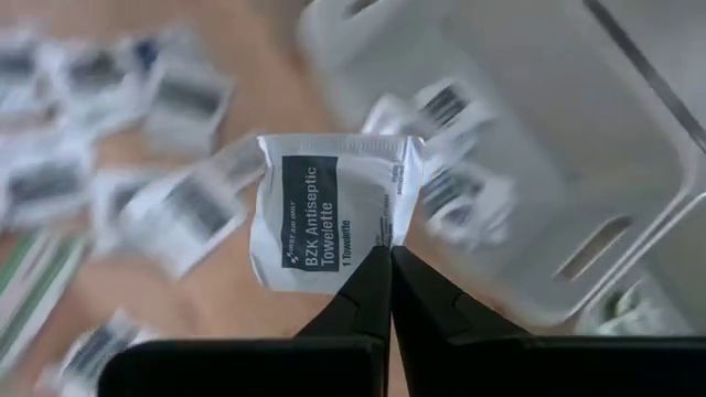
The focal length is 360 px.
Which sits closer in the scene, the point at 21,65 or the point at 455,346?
the point at 455,346

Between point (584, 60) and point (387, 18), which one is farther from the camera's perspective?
point (387, 18)

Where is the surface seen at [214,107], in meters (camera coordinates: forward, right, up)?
(0.231, -0.094, 0.060)

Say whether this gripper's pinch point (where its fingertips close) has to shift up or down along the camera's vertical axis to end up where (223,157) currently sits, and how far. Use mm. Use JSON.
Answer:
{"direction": "up", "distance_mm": 45}

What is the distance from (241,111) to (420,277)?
0.640ft

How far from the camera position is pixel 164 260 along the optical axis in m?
0.210

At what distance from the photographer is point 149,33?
9.20 inches

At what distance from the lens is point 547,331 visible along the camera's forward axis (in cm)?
16.8

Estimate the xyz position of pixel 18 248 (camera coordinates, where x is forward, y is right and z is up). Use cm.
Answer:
(19.8, -19.1, -2.8)

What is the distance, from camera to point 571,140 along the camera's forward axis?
24.6 cm

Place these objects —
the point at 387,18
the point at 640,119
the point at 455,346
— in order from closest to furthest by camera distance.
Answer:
1. the point at 455,346
2. the point at 640,119
3. the point at 387,18

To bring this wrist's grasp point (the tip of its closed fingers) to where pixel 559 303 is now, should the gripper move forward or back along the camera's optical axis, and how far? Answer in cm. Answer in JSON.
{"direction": "forward", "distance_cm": 5.9}

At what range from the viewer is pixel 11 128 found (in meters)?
0.207

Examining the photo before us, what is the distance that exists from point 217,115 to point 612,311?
278 millimetres

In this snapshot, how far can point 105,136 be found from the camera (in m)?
0.218

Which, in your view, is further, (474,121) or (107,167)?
(474,121)

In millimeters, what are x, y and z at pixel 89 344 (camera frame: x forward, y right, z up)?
(196, -150, -81)

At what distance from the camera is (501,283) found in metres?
0.221

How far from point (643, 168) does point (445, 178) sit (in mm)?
116

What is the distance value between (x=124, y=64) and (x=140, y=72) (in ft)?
0.038

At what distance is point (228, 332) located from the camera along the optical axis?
0.695 ft

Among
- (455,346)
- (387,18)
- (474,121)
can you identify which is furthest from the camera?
(474,121)

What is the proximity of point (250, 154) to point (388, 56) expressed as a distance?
12.0cm

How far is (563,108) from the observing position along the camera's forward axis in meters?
0.237

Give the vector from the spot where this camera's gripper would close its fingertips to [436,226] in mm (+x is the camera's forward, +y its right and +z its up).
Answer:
(121, 39, 1)

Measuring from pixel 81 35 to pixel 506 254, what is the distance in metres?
0.313

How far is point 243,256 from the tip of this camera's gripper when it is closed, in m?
0.140
